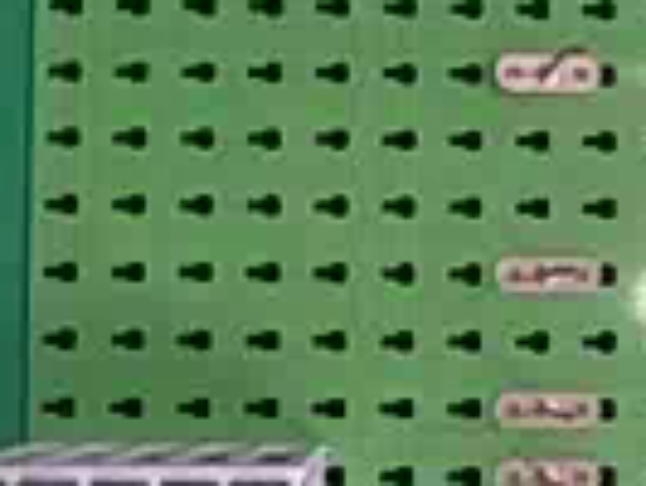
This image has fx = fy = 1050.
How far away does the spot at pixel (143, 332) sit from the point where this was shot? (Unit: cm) It's about 79.9 cm away.
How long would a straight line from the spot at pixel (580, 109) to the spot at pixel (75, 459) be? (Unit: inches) Straight line: 17.2 in.
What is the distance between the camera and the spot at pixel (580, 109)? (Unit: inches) I'd estimate 30.8 in.
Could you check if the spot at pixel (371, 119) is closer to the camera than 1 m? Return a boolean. True
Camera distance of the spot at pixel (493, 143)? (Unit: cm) Close to 78.6 cm.
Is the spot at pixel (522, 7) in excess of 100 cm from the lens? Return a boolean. False
